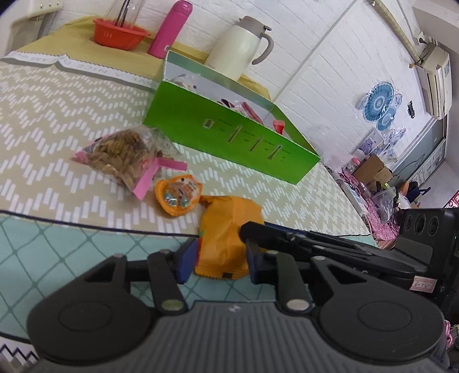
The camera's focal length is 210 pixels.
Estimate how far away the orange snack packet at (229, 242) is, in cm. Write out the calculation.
True size ≈ 7.1 cm
Opposite edges: (226, 279), (233, 195)
Size in the image = √((233 - 226)² + (279 - 195)²) = 84 px
Depth = focal length · true size / size in the image = 210 · 7.1 / 84 = 17.8 cm
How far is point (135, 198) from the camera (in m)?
0.16
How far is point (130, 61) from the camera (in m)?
0.37
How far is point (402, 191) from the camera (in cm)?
221.2
